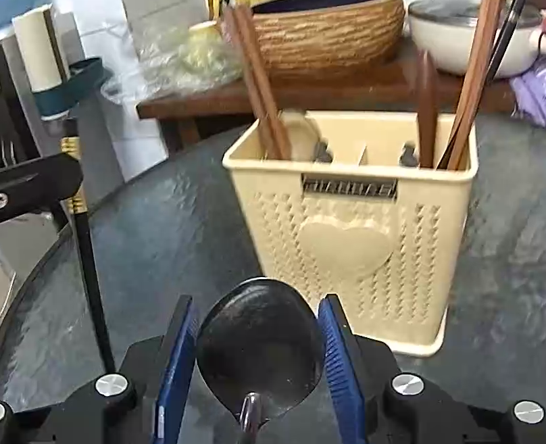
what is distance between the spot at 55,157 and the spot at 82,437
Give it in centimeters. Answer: approx 12.0 centimeters
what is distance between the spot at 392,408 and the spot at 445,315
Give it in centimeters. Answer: approx 25.9 centimeters
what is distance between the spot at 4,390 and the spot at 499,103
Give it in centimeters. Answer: approx 82.6 centimeters
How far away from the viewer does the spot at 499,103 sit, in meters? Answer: Close to 0.647 meters.
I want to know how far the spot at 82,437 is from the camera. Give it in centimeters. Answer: About 5.9 centimeters.
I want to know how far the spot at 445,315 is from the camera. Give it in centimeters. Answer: Estimated at 30.3 centimeters.
